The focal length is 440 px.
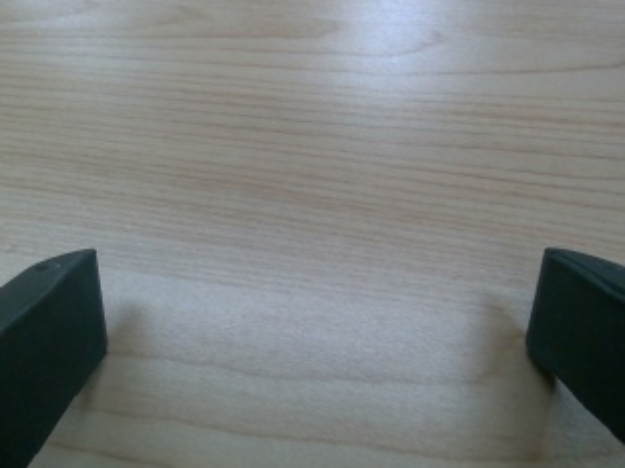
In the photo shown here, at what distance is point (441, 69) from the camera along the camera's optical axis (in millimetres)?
137

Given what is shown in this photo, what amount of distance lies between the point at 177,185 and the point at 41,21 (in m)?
0.085

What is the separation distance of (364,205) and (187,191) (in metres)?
0.046

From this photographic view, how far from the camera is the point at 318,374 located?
0.093 metres

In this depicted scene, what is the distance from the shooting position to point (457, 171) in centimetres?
12.0

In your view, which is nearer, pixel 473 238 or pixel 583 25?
pixel 473 238

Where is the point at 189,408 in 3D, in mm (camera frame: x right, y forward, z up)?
(-25, 88, -36)

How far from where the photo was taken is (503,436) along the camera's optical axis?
90 millimetres

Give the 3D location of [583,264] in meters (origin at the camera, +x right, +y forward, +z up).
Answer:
(0.046, 0.077, -0.005)

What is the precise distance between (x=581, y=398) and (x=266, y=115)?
0.098 meters

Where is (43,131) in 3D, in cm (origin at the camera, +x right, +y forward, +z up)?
(-7.7, 11.9, 2.9)

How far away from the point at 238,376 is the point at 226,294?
19 mm

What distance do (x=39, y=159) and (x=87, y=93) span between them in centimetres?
2.6

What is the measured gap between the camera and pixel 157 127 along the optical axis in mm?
122

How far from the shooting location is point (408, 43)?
0.142 m

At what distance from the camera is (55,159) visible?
4.52 inches

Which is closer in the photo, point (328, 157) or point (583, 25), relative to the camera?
point (328, 157)

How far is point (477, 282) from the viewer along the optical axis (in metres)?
0.105

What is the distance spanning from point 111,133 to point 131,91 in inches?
0.64

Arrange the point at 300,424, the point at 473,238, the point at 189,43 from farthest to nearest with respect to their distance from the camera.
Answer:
the point at 189,43, the point at 473,238, the point at 300,424

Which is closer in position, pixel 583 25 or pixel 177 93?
pixel 177 93

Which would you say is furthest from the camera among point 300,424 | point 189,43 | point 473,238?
point 189,43

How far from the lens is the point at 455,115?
0.423 feet
